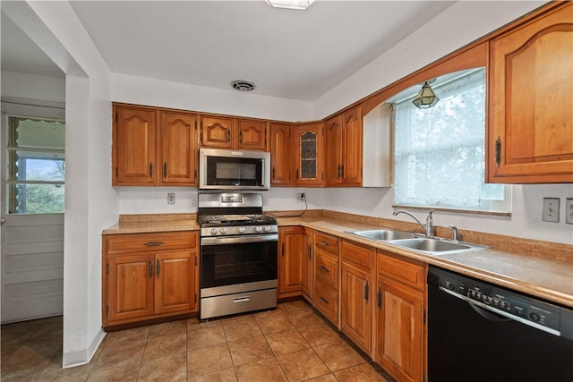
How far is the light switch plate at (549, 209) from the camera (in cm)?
141.8
